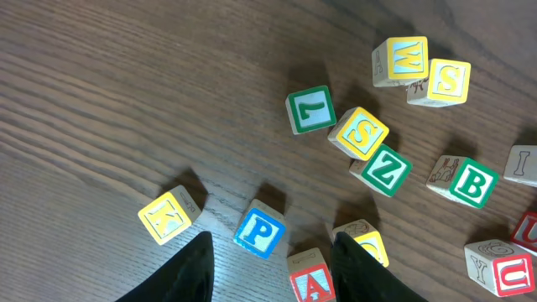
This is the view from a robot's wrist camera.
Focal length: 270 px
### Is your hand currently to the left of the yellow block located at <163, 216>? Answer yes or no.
no

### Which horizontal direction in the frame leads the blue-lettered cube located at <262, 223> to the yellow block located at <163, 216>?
left

